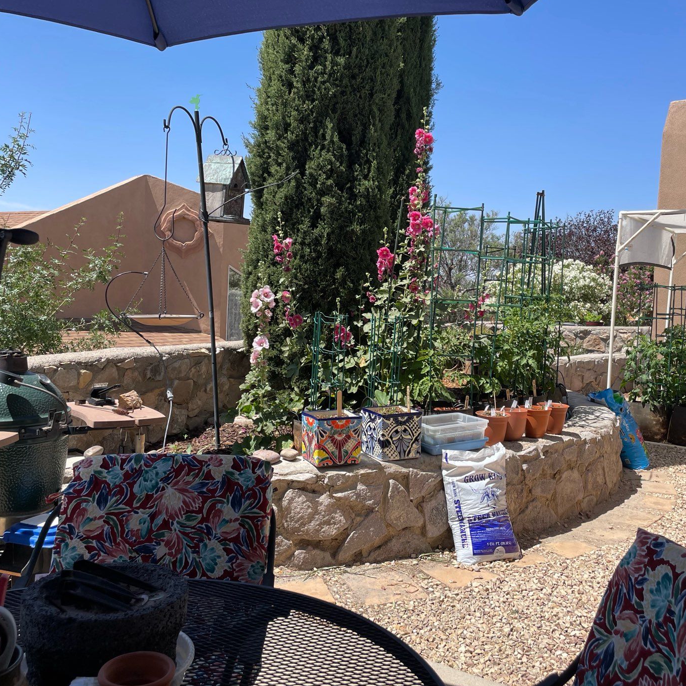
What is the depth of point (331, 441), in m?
3.08
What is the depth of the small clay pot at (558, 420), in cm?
402.3
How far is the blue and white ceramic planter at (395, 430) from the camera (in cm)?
325.0
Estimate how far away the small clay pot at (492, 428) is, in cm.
363.3
